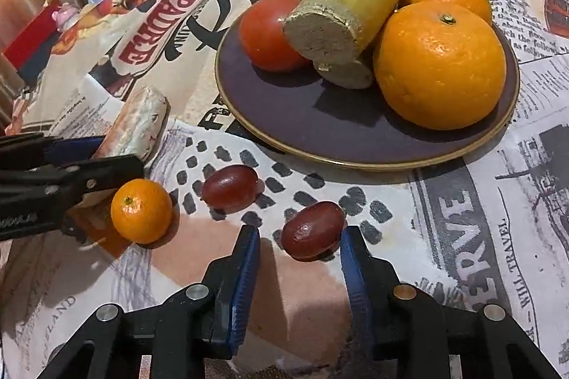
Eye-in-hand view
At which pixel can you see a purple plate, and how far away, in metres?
(355,136), 0.148 metres

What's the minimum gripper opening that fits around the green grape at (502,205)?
This image doesn't seem to have a green grape in it.

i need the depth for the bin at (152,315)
I can't spot any bin.

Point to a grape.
(312,229)

